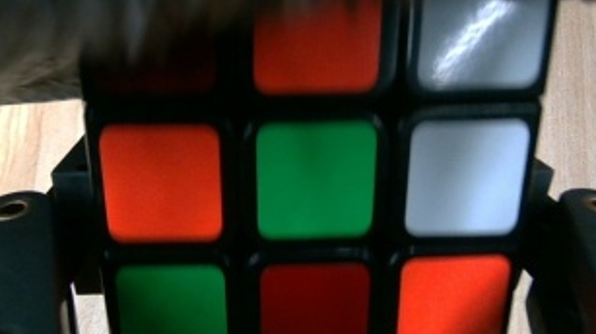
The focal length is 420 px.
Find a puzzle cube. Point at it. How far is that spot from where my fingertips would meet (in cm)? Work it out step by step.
Where the fingertips would meet: pixel (292, 143), depth ~ 11.2 cm
Puzzle cube: pixel (313, 181), depth ~ 6.5 cm
Ahead = object depth - fingertip depth = 6.5 - 11.2 = -4.7 cm
Right of the fingertips ~ -0.1 cm
Down from the fingertips ~ 0.5 cm
Total distance = sqrt(ahead**2 + right**2 + down**2) = sqrt((-4.7)**2 + (-0.1)**2 + 0.5**2) = 4.7 cm
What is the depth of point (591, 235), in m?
0.061
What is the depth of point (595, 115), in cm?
14.5
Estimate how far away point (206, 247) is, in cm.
6.8
